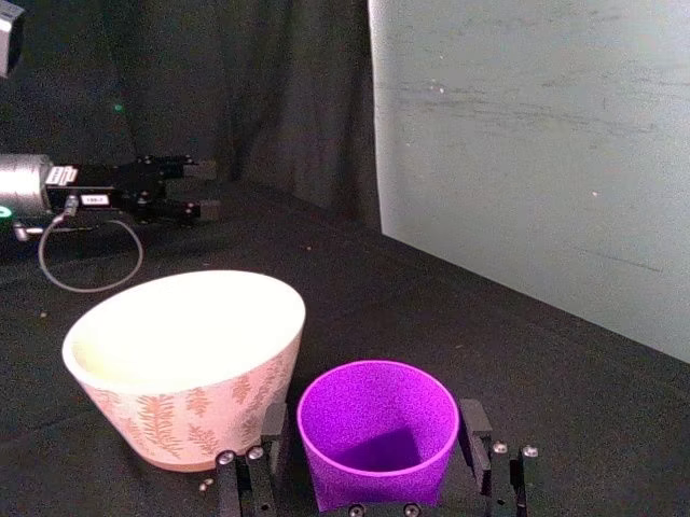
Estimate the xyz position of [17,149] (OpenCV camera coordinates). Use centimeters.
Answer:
(-55.2, -18.6, 71.1)

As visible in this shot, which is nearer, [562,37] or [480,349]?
[480,349]

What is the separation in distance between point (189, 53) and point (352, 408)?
32.23 inches

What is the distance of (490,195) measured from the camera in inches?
31.18

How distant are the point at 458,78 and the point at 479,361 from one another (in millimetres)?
616

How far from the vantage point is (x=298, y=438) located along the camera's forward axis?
0.26 meters

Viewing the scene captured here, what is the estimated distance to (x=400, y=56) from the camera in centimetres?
88.8

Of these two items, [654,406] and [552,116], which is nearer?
[654,406]

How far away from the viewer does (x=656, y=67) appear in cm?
53.8

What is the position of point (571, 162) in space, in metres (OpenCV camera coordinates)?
(0.352, -0.150, 0.652)

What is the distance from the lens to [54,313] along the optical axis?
40.2 centimetres

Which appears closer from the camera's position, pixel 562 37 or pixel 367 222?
pixel 562 37

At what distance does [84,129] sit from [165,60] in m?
0.19

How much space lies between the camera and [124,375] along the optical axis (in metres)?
0.26

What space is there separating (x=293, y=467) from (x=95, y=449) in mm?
123

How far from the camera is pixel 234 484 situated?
0.13 meters

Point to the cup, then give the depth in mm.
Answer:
(376, 431), 170 mm

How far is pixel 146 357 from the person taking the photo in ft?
0.93
